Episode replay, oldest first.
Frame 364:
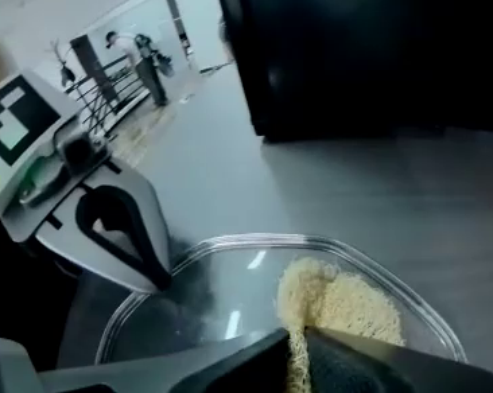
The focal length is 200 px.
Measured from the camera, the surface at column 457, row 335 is 7 centimetres away.
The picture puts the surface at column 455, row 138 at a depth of 21 centimetres.
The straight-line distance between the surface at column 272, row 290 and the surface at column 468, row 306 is 17 centimetres.
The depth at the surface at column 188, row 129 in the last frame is 42 centimetres.
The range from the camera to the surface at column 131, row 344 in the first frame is 15 centimetres.
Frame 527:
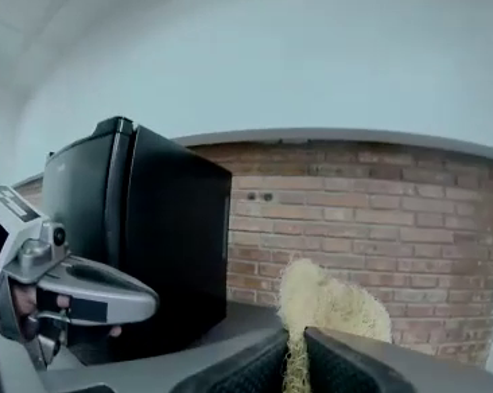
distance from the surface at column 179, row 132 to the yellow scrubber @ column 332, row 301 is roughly 91 centimetres
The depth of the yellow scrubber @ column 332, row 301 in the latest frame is 10 centimetres.
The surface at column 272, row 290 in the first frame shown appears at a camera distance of 15 centimetres.
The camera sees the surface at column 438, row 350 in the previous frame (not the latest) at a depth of 7 centimetres.
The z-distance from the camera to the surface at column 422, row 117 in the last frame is 52 centimetres.
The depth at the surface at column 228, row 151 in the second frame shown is 94 centimetres.
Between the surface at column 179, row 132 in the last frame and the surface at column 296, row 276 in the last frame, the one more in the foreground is the surface at column 296, row 276 in the last frame.
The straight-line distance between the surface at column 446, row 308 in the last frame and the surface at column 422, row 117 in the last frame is 74 centimetres.
